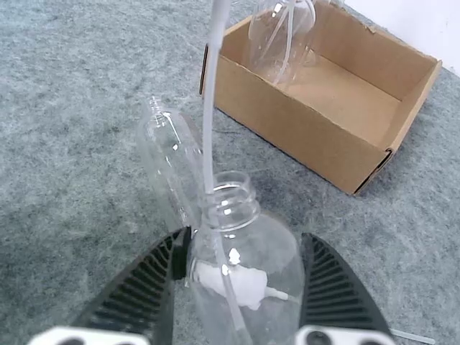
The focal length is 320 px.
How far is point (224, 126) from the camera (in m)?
0.26
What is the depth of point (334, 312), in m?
0.08
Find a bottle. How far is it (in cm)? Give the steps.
Location: (167, 136)
Edge pixels: (145, 168), (201, 158)
Size in pixels = √((201 - 145)² + (168 - 158)²) = 57 px
True size ≈ 4.0 cm
Distance = focal length · true size / size in pixels = 320 · 4.0 / 57 = 22.5 cm
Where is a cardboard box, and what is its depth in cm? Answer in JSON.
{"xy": [343, 118], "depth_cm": 29.3}
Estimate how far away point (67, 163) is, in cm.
21.0
